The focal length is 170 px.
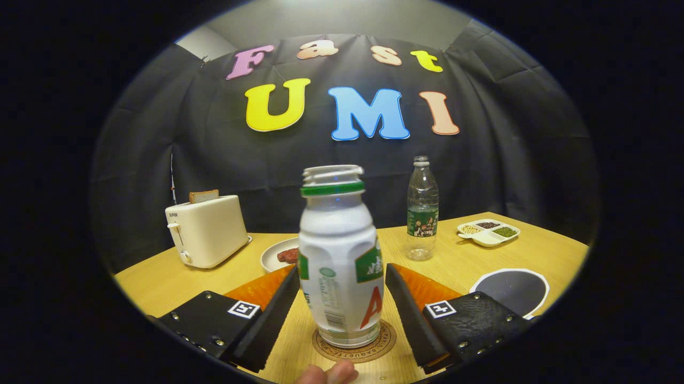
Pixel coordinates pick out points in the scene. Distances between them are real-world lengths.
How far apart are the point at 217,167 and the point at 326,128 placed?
0.517m

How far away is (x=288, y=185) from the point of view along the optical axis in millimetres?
672

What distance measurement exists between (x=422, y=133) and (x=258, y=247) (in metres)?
0.783

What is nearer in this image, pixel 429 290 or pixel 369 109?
pixel 429 290

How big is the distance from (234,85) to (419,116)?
944mm

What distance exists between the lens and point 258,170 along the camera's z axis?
0.652 m

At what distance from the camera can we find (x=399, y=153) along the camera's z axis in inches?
26.74

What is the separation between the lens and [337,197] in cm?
9.4

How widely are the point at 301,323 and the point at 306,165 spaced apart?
62.1 centimetres

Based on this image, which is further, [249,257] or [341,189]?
[249,257]

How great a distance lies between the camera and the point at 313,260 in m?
0.091

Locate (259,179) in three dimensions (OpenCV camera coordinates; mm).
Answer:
(-360, -91, 657)

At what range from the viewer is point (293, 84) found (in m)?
0.619

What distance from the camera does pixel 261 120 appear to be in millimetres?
628

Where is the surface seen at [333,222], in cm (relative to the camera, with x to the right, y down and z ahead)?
(-0.7, 1.4, 9.1)

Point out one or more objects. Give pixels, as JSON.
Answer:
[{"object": "round coaster", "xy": [360, 354]}]

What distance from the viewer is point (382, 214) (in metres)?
0.709

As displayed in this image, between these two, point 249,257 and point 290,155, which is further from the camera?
point 290,155
